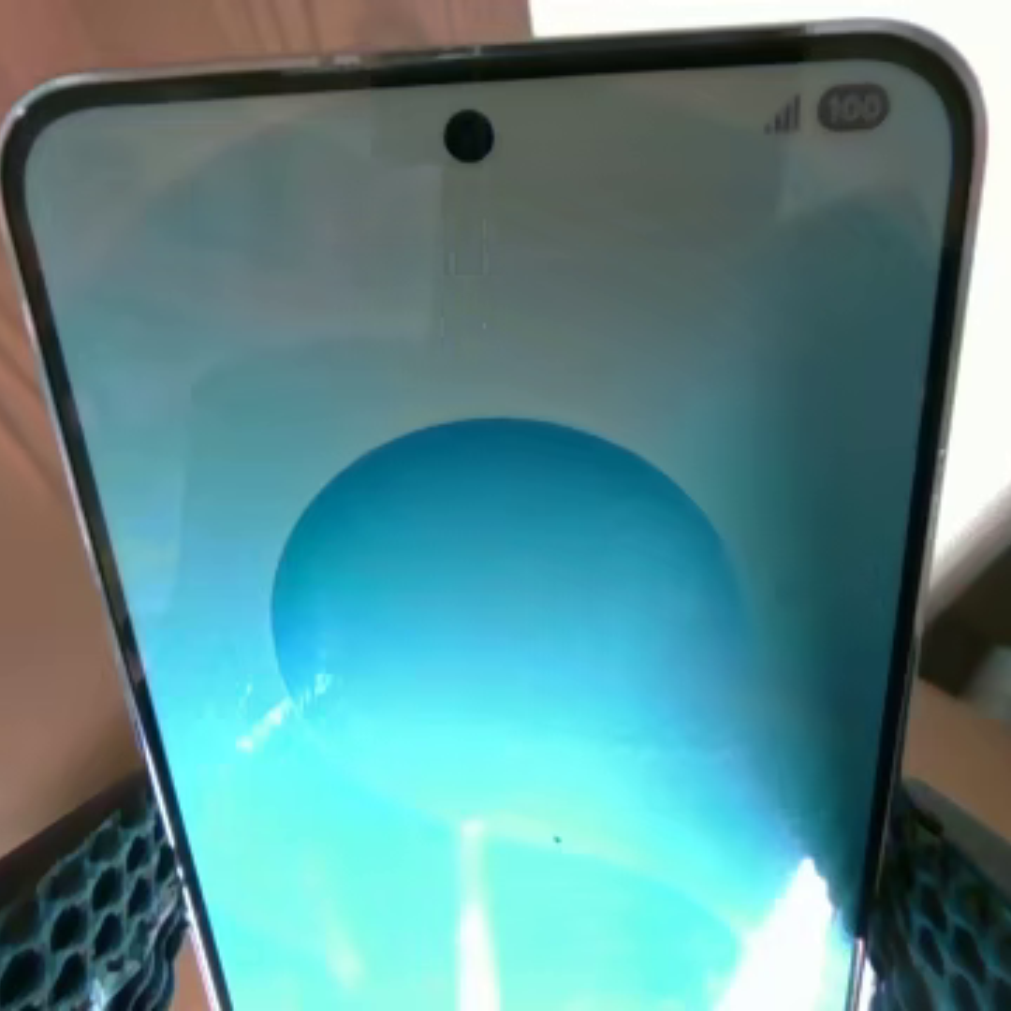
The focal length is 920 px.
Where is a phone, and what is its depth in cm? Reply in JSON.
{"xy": [495, 307], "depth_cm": 7.0}
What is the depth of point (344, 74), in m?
0.065
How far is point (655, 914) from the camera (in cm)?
9.2
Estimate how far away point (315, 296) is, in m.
0.071
